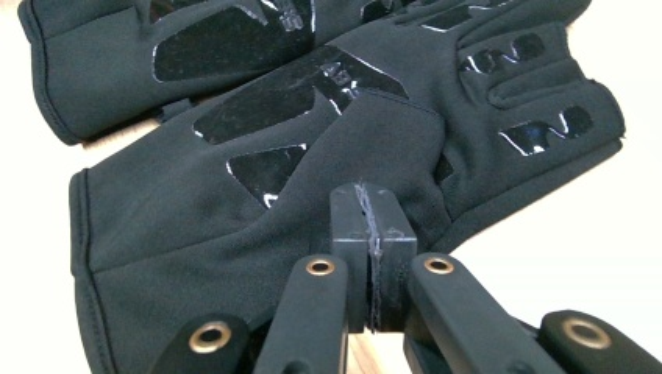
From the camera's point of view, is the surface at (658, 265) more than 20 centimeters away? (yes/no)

No

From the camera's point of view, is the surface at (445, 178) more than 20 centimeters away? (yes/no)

No

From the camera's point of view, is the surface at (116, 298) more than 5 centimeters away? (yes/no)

Yes

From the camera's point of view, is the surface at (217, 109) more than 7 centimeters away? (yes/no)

Yes

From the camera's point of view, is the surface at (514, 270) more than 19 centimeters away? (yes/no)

No

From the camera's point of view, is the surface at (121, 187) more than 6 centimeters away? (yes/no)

Yes

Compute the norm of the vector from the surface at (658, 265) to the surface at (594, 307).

2.5 centimeters

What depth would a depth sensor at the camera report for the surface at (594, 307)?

10.0 centimeters

